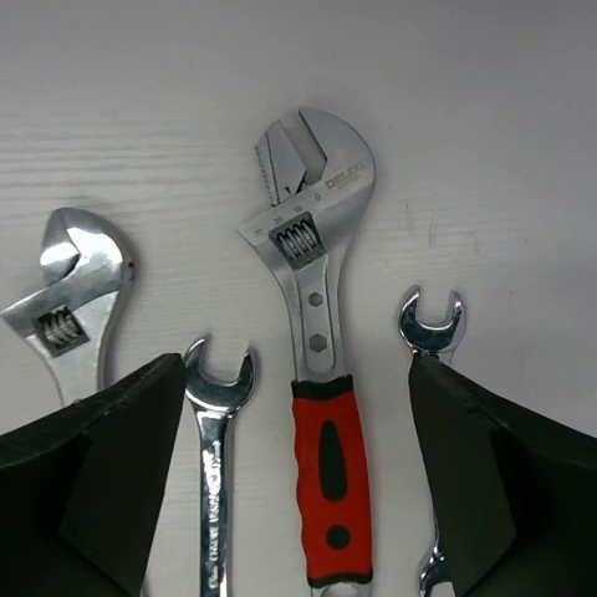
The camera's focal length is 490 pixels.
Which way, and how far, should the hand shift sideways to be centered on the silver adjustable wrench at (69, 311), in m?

left by 0.104

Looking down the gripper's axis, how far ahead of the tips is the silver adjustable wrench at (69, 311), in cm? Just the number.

5.9

